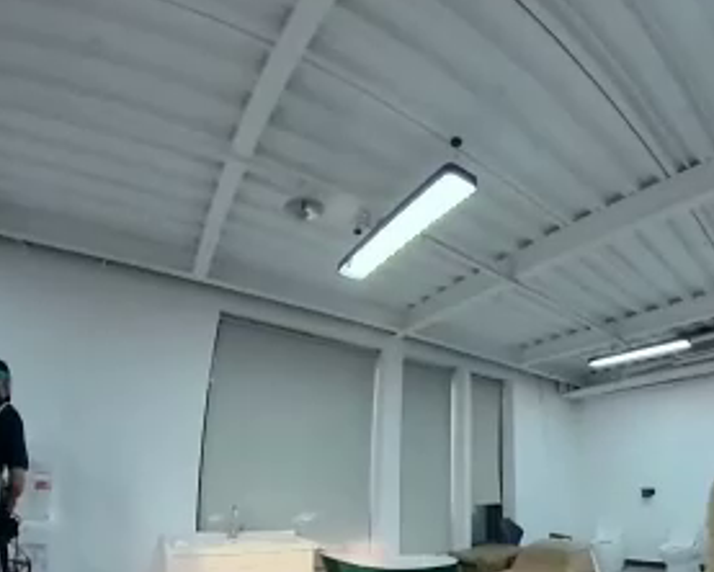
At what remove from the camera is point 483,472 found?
3.795 m

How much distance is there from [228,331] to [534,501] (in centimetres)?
379.2

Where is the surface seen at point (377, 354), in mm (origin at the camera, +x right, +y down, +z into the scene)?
(190, 667, 3856)

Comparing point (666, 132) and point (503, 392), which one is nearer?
point (666, 132)

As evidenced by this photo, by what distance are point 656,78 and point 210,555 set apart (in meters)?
3.409

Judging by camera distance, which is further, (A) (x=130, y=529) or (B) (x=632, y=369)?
(B) (x=632, y=369)

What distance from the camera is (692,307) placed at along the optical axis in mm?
2560

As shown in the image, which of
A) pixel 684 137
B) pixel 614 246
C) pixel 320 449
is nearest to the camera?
pixel 684 137

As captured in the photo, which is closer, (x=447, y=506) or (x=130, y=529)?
(x=130, y=529)

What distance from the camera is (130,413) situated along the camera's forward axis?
266.8 cm

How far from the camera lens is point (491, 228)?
96.49 inches

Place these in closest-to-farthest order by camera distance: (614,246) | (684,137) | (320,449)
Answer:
(684,137) → (614,246) → (320,449)

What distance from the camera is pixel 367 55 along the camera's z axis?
158.5 cm

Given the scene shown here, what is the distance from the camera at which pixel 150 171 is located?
2.343 meters

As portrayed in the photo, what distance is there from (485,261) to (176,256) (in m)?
2.273

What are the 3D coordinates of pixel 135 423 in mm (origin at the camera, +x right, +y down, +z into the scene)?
(-1629, 884, 2658)

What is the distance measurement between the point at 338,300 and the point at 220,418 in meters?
1.377

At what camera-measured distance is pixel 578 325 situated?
3.460 meters

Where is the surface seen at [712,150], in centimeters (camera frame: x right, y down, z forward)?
(166.6, -81.0, 144.4)

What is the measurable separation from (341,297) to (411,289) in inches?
24.35

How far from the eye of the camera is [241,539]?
2.447 meters

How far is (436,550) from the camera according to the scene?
324.1cm

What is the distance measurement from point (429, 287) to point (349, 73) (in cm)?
195.4
